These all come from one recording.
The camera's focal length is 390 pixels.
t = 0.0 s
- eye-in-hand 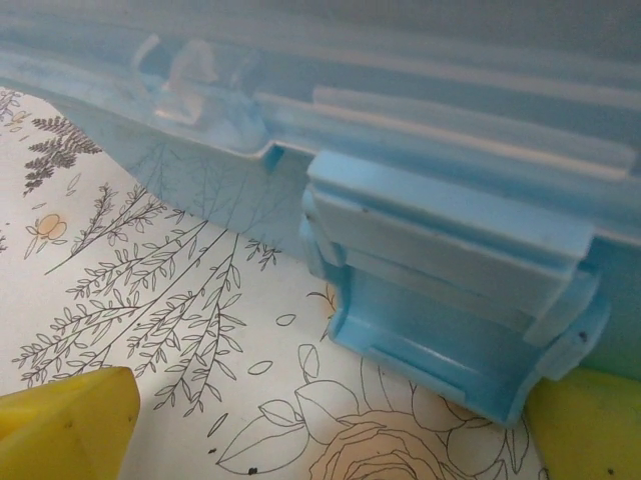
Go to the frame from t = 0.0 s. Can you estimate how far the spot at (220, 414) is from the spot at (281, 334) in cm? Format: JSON {"result_cm": 2.8}
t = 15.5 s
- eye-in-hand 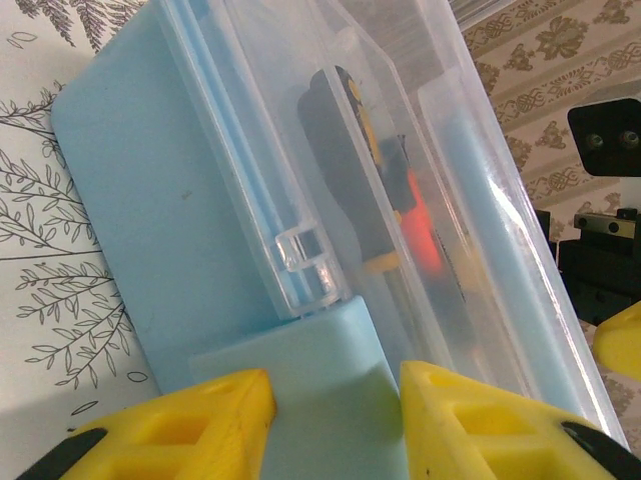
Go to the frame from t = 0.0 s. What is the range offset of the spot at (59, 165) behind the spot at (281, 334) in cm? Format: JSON {"result_cm": 6.5}
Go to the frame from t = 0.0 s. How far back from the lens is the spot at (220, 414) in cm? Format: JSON {"result_cm": 11.0}
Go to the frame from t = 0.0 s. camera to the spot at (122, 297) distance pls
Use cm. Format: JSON {"result_cm": 13.7}
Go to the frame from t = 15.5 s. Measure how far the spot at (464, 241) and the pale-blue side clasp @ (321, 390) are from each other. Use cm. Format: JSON {"result_cm": 5.3}
